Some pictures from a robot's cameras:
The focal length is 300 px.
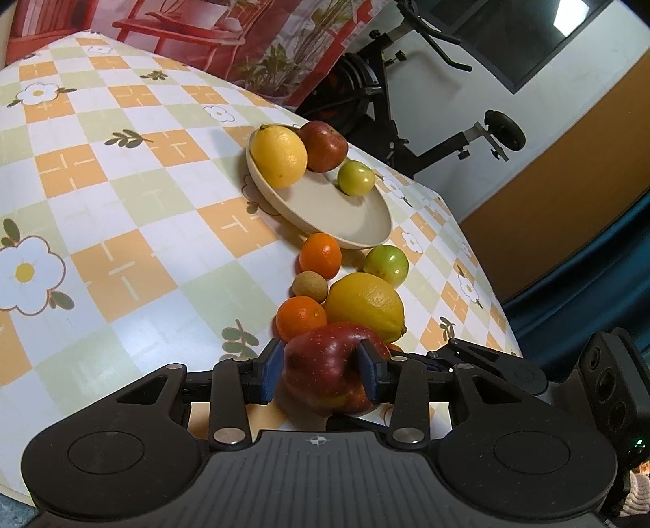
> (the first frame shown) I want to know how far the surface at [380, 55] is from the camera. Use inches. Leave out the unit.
42.3
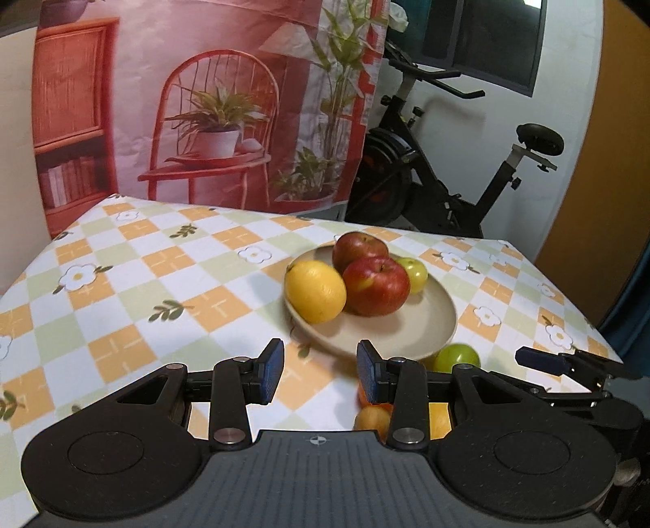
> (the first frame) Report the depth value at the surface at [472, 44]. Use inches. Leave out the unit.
43.7
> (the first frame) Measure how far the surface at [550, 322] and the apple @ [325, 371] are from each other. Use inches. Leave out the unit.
31.6
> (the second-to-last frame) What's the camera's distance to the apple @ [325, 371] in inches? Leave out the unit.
5.7
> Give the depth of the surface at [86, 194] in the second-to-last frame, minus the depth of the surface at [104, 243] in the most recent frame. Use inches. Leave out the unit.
-7.2
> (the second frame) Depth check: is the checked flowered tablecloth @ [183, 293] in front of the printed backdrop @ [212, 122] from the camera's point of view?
yep
